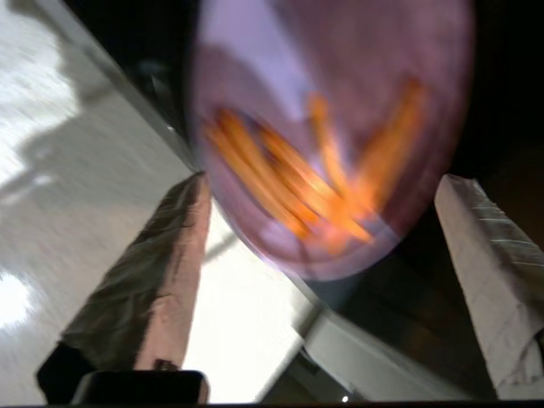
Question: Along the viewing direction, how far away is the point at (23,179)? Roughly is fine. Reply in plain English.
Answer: The point at (23,179) is at a depth of 185mm.

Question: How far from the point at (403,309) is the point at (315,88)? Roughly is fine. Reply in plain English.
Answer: Between the point at (315,88) and the point at (403,309), the distance is 156mm.

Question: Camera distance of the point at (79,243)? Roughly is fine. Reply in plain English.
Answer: Relative to the camera, the point at (79,243) sits at a depth of 208mm.

